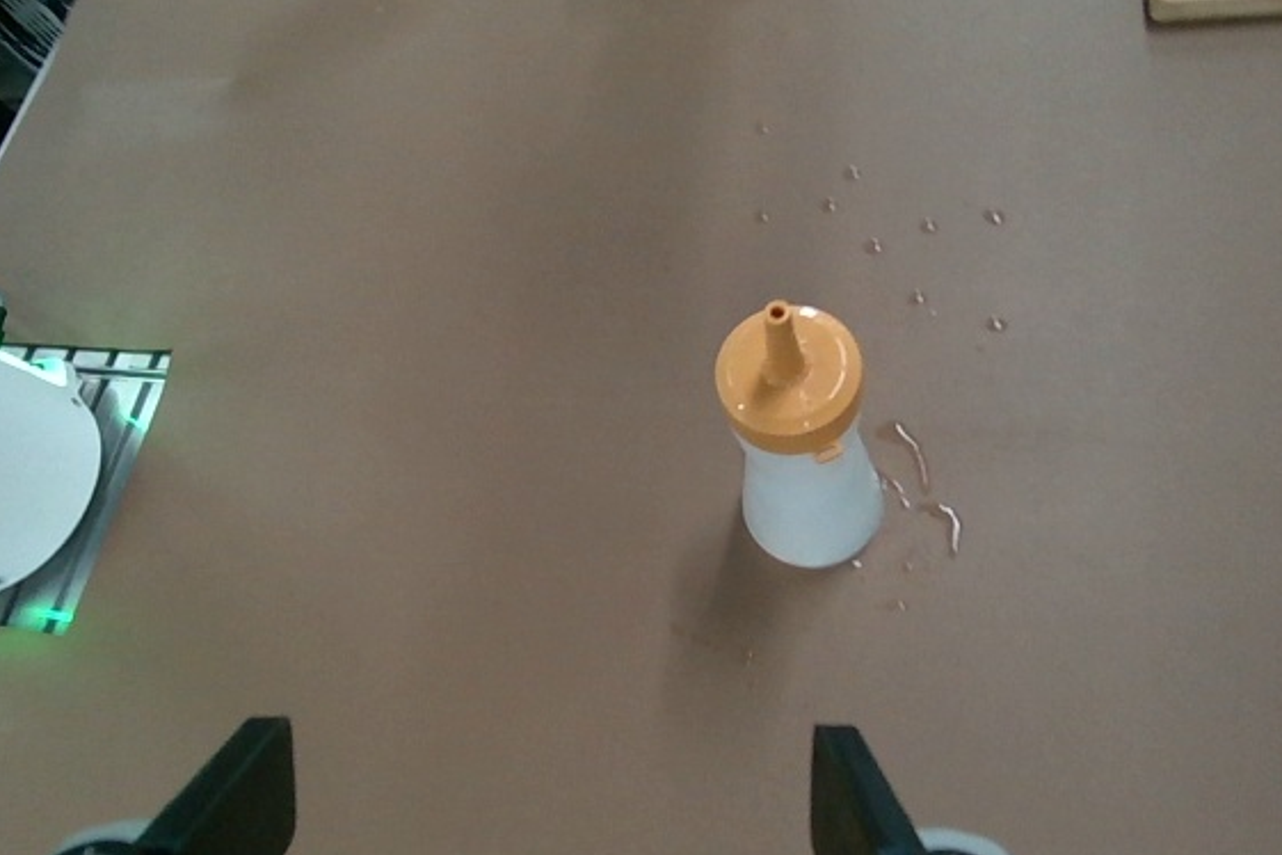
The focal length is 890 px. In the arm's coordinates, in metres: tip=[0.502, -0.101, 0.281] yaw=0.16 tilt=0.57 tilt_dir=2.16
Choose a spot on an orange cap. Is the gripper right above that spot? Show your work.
Orange cap: pixel (787, 369)
Where the gripper would land: (751, 770)
Error right in the picture ≈ 0.042 m
Error up in the picture ≈ 0.128 m
Picture right, in the arm's axes = (cos(yaw), sin(yaw)) = (cos(0.16), sin(0.16)) = (0.987, 0.159)
Picture up, in the arm's axes = (-sin(yaw), cos(yaw)) = (-0.159, 0.987)
Move = error right × picture right + error up × picture up = 0.042 × (0.987, 0.159) + 0.128 × (-0.159, 0.987) = (0.021, 0.133) m
Goal = tip + move = (0.502, -0.101) + (0.021, 0.133) = (0.523, 0.032) m
Distance to move = √(0.021² + 0.133²) = 0.135 m
Lined up (within 0.02 m)? 0.135 ≥ 0.02, so no
